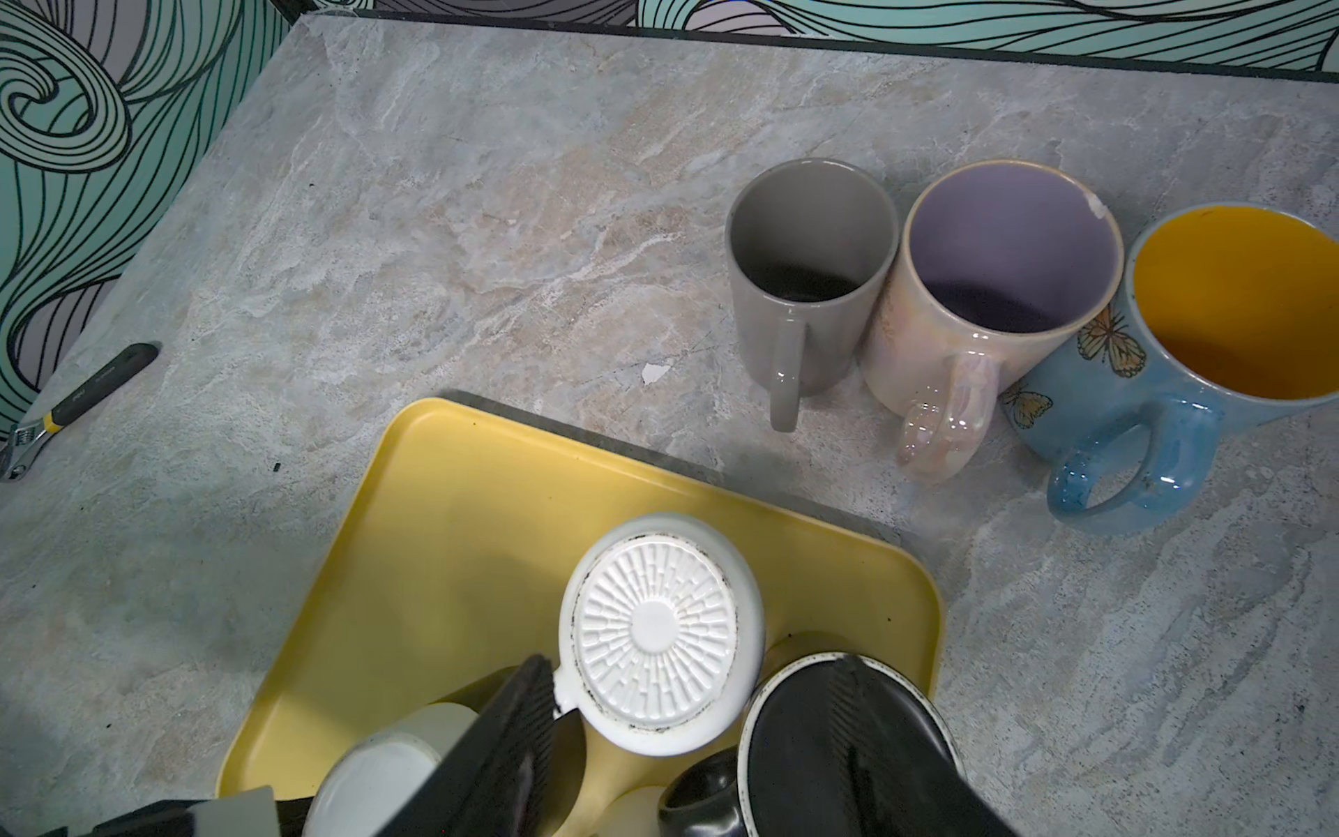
Q: Range to the lilac mug at <1006, 253>?
1. 54 centimetres
2. 25 centimetres
3. 247 centimetres
4. 116 centimetres
A: 2.
Q: How much jaw opening does the ribbed-base mug at <656, 630> require?
1. 9 centimetres
2. 16 centimetres
A: 1.
Q: What's the straight distance from the ribbed-base mug at <656, 630> over to the blue butterfly mug at <1231, 304>?
1. 30 centimetres
2. 15 centimetres
A: 1.
